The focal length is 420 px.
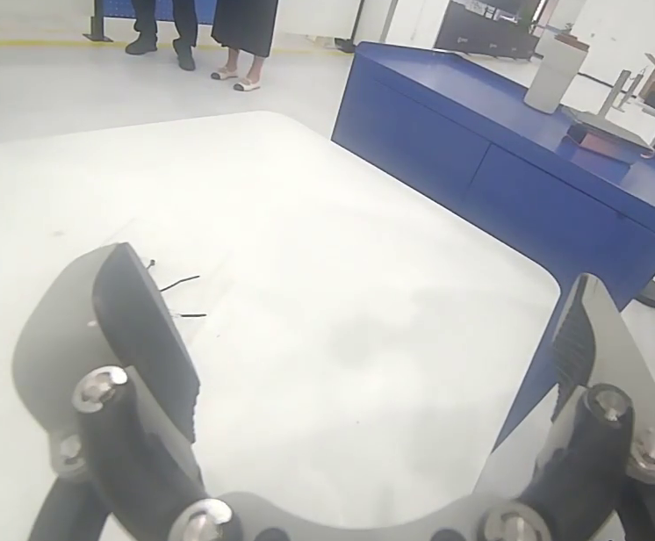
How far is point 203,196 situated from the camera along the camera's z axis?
51.7 centimetres

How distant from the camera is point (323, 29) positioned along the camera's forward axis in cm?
428.1

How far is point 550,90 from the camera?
2.740 feet

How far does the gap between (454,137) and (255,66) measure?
2.567 meters

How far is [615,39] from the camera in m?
4.606

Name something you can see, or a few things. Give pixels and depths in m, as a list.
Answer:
- white container (551, 72): 0.817 m

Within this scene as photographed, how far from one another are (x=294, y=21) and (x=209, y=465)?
449.6 cm

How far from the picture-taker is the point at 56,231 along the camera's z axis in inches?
15.95

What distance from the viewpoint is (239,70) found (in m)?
3.098

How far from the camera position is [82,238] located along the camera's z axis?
1.335ft

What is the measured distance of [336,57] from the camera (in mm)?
4427

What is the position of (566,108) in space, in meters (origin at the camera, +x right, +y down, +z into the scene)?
(0.578, -0.392, 0.949)

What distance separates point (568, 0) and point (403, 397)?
609.5 cm

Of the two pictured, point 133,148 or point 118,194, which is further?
point 133,148

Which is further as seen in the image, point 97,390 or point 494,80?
point 494,80

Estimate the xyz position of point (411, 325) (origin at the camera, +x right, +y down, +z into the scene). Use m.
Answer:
(0.087, 0.057, 0.433)

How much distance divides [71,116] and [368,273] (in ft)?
6.848

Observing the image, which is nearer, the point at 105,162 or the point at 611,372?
the point at 611,372
